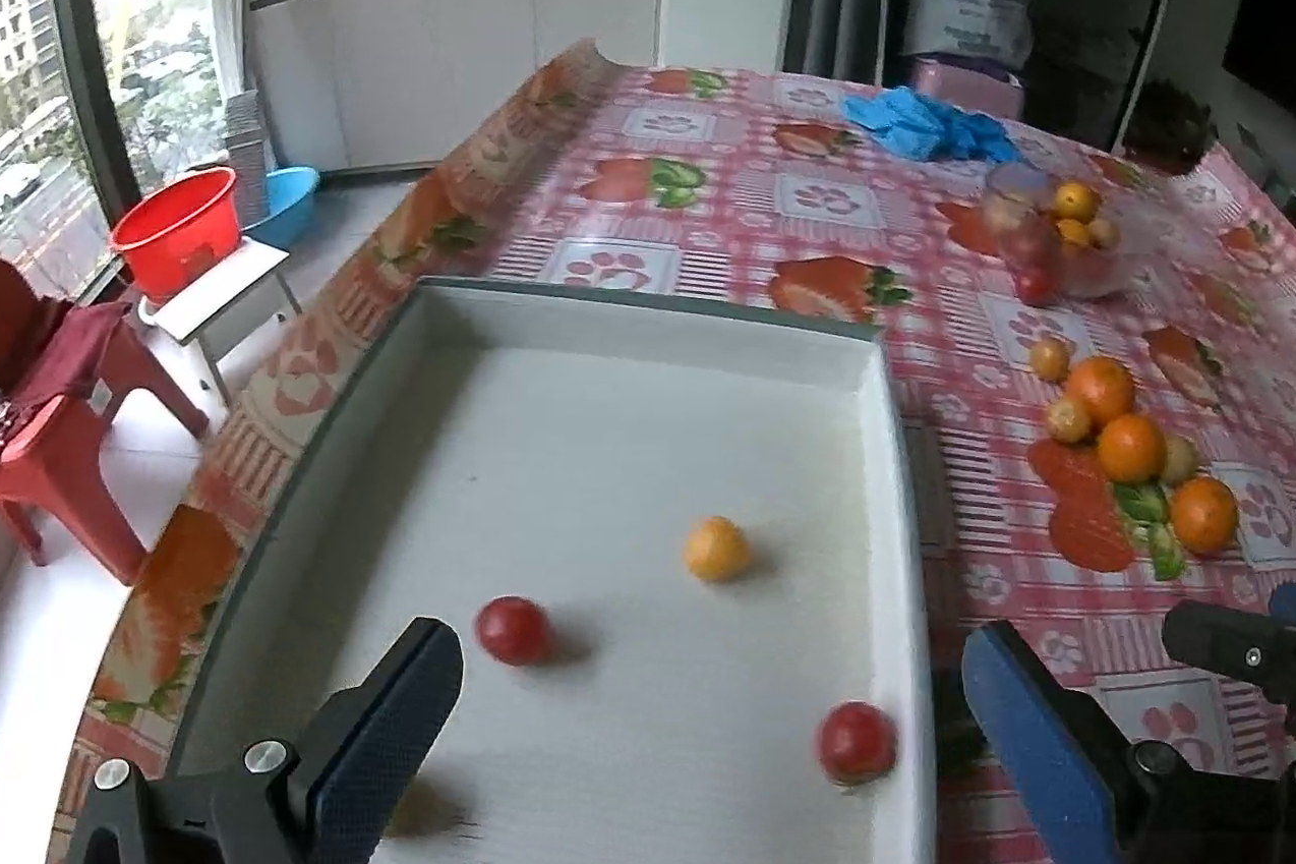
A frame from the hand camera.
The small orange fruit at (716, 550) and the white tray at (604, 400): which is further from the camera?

white tray

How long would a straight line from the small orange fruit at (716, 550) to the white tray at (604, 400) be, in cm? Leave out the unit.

9.4

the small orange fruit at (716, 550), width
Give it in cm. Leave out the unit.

2.2

